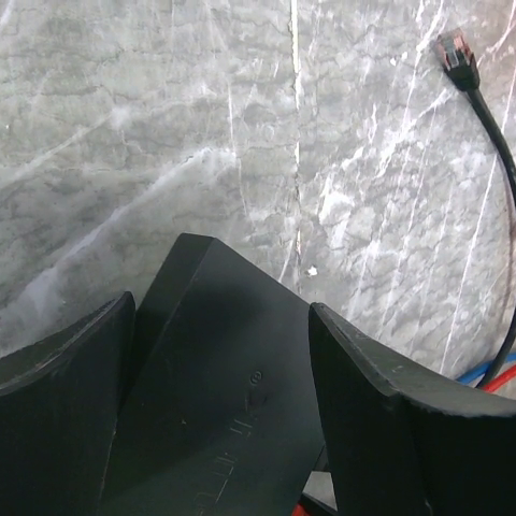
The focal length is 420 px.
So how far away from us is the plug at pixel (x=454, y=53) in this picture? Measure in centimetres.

24.1cm

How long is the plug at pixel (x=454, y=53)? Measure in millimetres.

37mm

